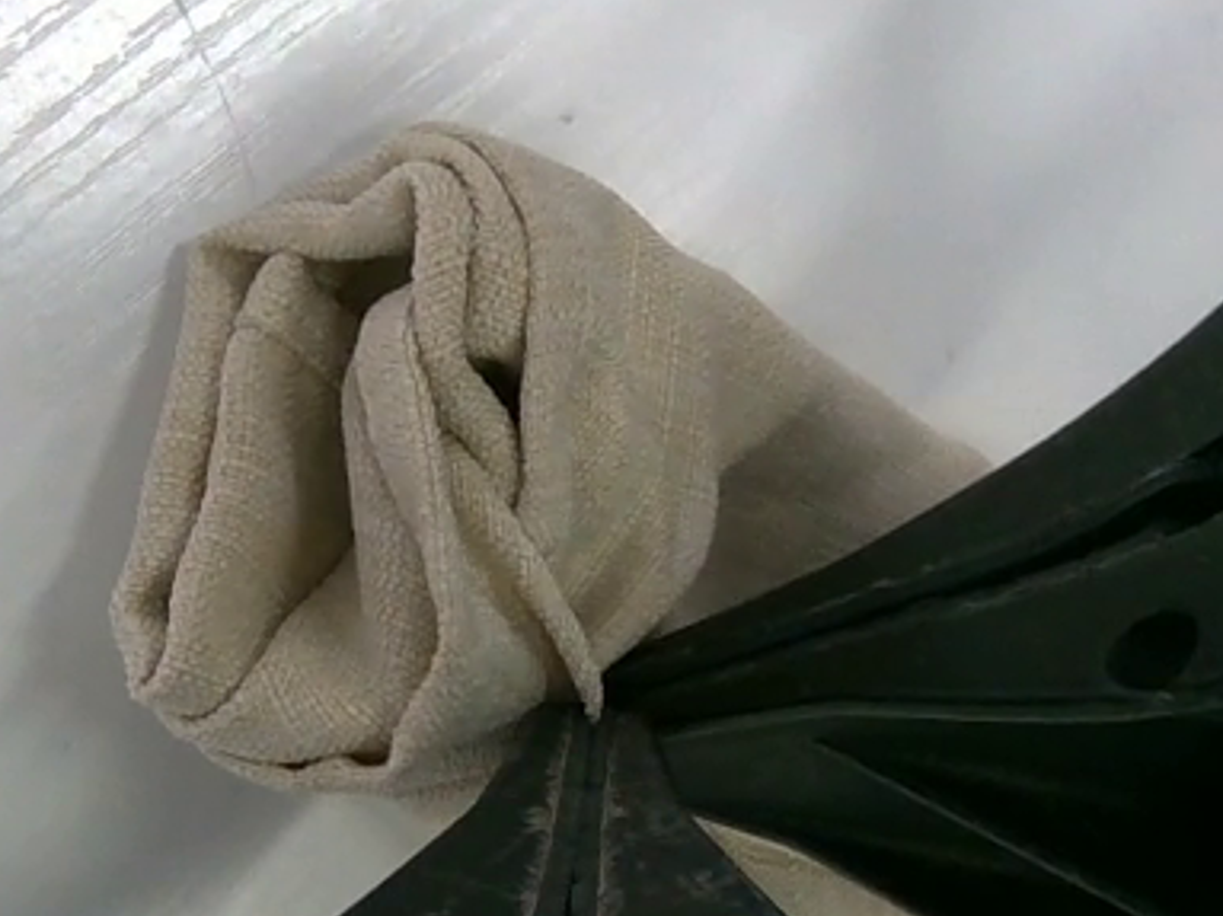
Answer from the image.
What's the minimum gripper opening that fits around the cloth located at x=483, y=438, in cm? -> 8.4 centimeters
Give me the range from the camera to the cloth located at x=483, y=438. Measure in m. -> 0.133 meters
